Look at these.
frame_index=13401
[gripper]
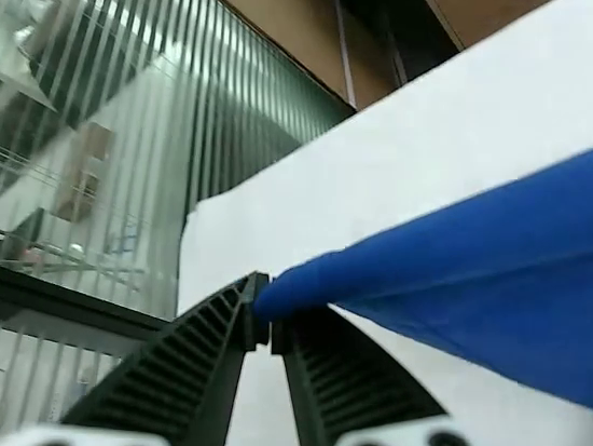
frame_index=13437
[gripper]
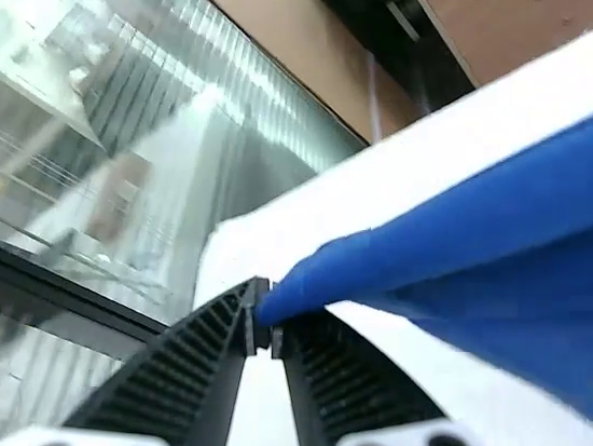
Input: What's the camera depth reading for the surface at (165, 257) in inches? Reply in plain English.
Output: It's 31.1 in away.
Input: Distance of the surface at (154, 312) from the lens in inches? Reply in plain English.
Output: Approximately 28.8 in.
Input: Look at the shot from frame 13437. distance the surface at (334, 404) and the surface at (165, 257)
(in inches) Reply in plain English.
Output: Around 29.0 in.
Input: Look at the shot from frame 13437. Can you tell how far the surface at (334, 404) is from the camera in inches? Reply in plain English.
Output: Depth: 3.4 in.
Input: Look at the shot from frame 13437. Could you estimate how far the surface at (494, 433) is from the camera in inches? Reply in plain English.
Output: Estimated at 14.2 in.
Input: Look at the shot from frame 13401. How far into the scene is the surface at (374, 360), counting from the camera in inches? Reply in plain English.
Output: 3.8 in from the camera.
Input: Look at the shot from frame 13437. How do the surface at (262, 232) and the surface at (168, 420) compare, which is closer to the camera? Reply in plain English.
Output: The nearer one is the surface at (168, 420).
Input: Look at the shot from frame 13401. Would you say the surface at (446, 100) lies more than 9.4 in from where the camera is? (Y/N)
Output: Y
